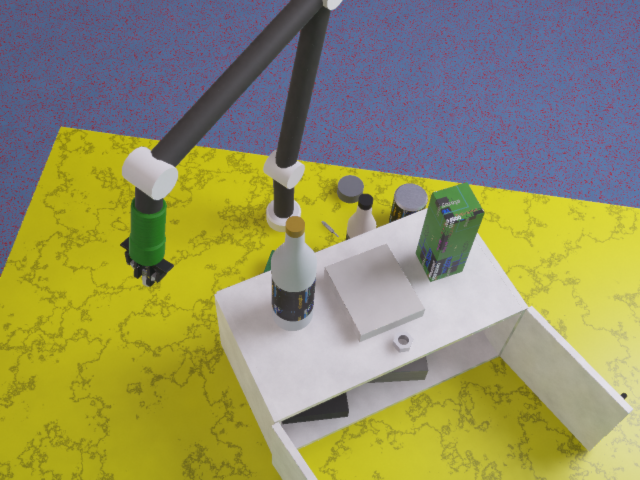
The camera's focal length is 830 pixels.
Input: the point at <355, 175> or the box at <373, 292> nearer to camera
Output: the box at <373, 292>
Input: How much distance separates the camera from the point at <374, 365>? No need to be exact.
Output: roughly 1.5 m
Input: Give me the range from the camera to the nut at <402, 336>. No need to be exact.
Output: roughly 1.5 m
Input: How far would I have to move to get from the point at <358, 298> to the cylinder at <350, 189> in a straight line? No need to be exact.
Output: roughly 0.5 m
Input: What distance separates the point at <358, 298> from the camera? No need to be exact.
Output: roughly 1.5 m
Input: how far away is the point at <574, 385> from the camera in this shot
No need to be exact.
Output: roughly 1.5 m
